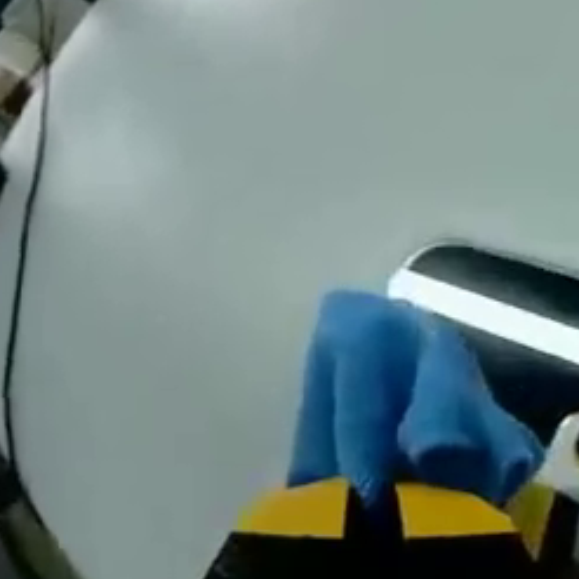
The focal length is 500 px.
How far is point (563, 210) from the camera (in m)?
0.144
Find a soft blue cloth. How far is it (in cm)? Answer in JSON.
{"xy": [398, 406], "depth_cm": 11.3}
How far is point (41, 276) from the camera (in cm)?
28.4
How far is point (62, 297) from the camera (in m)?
0.260
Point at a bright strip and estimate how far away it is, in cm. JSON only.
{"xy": [476, 311], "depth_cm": 14.1}
